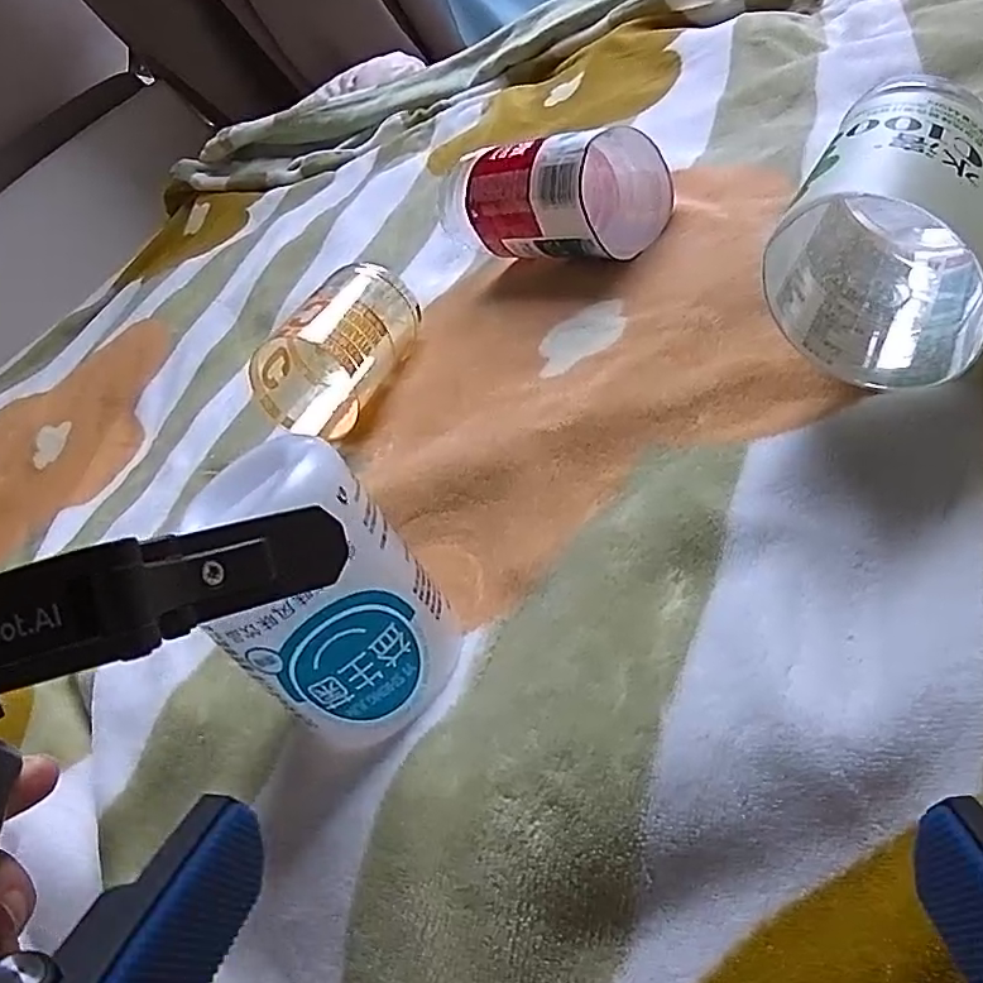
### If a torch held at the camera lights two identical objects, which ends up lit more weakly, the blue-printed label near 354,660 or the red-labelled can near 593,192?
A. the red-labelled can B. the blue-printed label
A. the red-labelled can

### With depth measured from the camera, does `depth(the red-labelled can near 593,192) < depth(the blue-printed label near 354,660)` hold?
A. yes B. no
B. no

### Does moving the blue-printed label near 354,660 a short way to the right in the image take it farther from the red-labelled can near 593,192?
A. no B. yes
A. no

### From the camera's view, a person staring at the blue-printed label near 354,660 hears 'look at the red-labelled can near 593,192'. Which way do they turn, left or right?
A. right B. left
A. right

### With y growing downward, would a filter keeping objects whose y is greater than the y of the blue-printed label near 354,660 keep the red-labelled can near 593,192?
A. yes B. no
B. no

